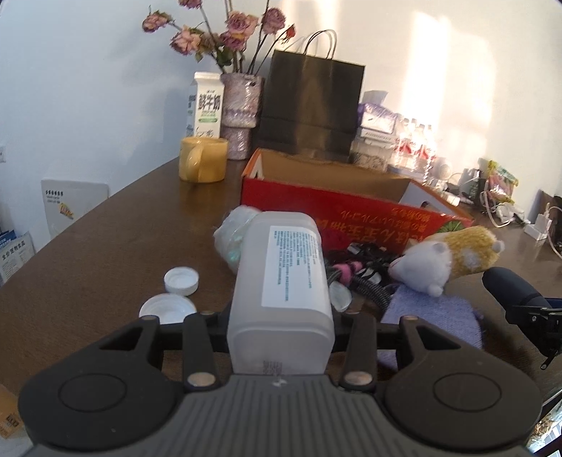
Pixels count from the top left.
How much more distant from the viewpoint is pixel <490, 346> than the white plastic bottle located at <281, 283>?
9.3 cm.
